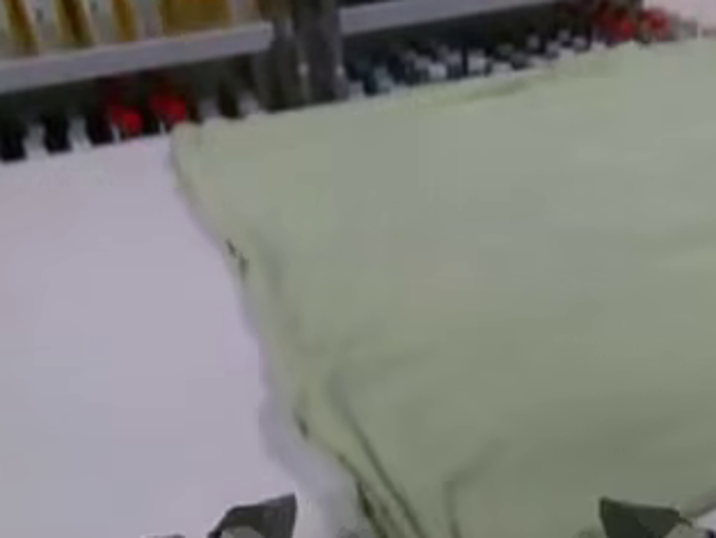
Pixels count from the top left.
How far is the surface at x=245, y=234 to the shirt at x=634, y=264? The actual distance between the surface at x=245, y=234 and the shirt at x=634, y=264 is close to 0.213 meters.
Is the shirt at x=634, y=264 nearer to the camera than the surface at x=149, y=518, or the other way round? Between the surface at x=149, y=518 and the shirt at x=634, y=264, the one that comes first in depth is the surface at x=149, y=518.
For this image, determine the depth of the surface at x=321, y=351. The distance between the lens and the surface at x=321, y=351 is 0.332 meters.
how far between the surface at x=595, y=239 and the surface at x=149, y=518 As the crow flies, the surface at x=595, y=239 to the surface at x=149, y=518 is 0.261 meters.
